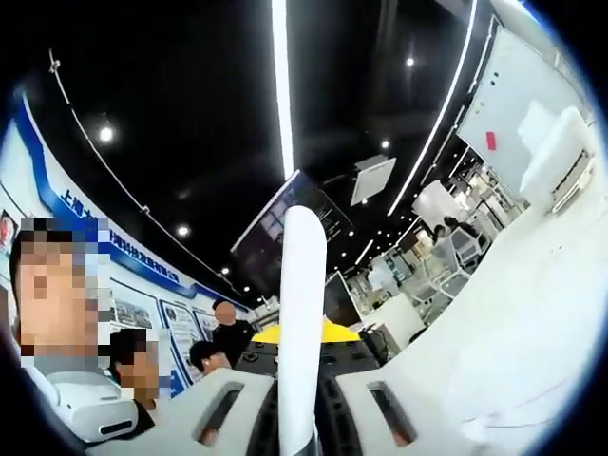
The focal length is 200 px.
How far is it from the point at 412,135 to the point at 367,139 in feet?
4.225

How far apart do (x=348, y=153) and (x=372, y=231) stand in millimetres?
3364

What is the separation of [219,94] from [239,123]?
17.14 inches

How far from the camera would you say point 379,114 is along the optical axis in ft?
8.560

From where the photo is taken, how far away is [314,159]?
286.9 cm

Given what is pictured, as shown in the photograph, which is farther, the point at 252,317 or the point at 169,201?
the point at 252,317

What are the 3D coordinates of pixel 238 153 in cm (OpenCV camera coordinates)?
(-78.8, -91.7, 217.1)

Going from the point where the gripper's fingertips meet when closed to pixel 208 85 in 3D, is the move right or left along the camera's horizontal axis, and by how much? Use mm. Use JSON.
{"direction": "left", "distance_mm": 932}

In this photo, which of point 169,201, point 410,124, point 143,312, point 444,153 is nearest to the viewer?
point 143,312

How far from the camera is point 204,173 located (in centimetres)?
214.0

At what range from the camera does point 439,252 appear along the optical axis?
2.782 metres

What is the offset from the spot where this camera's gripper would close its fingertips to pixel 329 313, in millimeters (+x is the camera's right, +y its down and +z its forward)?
(99, 326, 722)

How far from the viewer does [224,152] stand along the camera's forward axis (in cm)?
206.7

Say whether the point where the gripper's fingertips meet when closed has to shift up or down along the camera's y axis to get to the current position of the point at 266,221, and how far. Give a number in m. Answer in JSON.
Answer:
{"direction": "up", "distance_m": 0.096}

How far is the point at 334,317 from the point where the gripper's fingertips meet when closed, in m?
0.772

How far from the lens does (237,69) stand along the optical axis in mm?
1360

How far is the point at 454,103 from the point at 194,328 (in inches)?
251.34

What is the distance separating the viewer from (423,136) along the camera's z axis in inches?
136.27

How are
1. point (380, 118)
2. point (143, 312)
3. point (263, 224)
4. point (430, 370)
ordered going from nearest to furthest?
1. point (430, 370)
2. point (263, 224)
3. point (143, 312)
4. point (380, 118)

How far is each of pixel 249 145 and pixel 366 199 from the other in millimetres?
2648

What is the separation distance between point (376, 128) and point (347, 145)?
623 mm

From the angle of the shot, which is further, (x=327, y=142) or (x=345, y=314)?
(x=327, y=142)

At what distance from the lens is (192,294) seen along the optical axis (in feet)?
8.369

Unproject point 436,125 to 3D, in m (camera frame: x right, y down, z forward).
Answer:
(2.837, -2.251, 3.178)

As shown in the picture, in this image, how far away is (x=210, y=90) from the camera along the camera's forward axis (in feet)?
4.656

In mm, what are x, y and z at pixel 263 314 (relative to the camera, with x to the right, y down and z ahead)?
(-1023, 2099, 4561)

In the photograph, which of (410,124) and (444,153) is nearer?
(410,124)
